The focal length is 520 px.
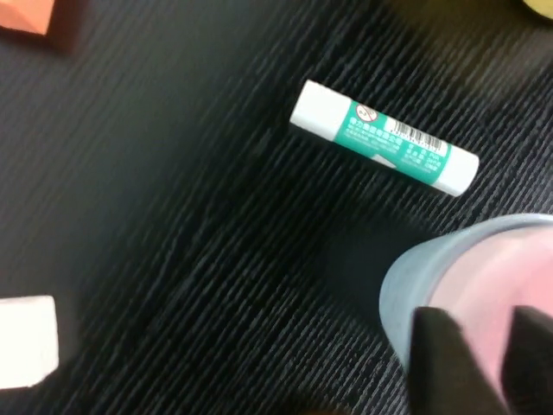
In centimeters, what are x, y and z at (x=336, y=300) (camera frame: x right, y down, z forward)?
(2.9, 4.4, 26.1)

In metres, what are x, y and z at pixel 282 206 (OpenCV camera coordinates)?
(0.002, -0.003, 0.265)

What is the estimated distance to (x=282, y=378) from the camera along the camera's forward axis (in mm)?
257

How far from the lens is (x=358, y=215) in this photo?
0.872 ft

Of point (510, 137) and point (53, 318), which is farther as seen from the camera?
point (510, 137)

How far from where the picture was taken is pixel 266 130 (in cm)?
26.9

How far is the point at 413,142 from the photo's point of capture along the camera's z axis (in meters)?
0.245

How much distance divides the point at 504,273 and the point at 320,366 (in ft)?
0.427

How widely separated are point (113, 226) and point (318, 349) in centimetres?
11.9

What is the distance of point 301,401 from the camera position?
0.256 meters

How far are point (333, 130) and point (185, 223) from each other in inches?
3.39

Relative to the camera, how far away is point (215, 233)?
0.863ft

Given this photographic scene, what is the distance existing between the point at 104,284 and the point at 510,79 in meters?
0.230

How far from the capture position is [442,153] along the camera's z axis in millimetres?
246

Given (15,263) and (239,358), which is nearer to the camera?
(239,358)

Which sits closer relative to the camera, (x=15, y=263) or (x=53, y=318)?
(x=53, y=318)

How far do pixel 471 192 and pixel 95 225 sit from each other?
0.621 ft

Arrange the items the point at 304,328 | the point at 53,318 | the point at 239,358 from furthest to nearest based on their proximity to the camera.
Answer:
the point at 304,328
the point at 53,318
the point at 239,358

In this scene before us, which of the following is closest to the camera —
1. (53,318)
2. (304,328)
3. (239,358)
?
(239,358)

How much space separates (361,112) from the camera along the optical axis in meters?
0.244

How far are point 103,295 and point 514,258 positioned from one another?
7.48 inches

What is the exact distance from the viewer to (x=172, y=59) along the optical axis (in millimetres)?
272

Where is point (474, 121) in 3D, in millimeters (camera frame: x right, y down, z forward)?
(101, -47, 271)
